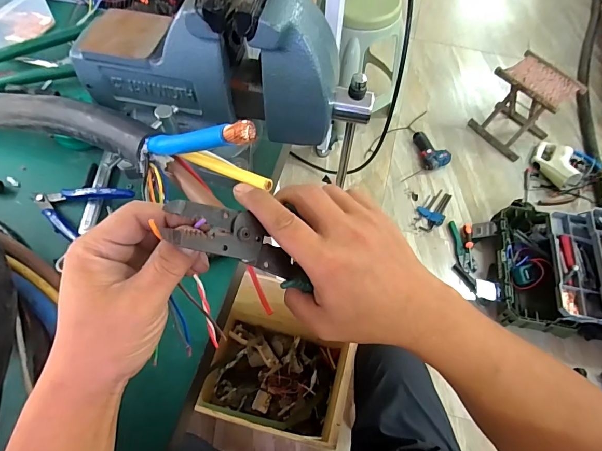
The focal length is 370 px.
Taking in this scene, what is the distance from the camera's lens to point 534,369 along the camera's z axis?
0.808ft

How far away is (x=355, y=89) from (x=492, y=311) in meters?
1.14

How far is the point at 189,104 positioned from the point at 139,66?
5.7cm

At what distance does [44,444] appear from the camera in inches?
8.32

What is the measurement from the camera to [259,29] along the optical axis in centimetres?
31.7

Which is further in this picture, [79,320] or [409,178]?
[409,178]

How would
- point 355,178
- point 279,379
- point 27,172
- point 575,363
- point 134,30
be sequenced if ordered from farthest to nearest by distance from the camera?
point 355,178 > point 575,363 > point 279,379 > point 27,172 > point 134,30

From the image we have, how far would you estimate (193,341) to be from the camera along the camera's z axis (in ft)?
1.16

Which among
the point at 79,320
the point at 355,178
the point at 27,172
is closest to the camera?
the point at 79,320

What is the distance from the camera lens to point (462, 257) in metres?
1.37

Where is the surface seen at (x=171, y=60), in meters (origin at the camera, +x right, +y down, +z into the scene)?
(-0.128, -0.163, 0.386)

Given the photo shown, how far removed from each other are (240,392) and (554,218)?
4.047ft

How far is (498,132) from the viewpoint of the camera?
72.27 inches

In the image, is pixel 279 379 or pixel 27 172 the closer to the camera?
pixel 27 172

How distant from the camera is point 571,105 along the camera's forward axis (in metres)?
1.85

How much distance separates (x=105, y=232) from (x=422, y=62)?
2214mm

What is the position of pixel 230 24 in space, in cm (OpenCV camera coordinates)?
(-6.7, -19.1, 36.9)

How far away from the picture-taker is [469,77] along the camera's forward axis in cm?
204.4

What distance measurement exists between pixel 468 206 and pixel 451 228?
0.520 ft

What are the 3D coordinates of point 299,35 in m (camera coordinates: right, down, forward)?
(0.000, -0.165, 0.336)

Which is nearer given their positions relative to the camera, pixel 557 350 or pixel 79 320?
pixel 79 320

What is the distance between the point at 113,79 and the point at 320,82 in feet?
0.75

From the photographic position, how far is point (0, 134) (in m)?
0.51
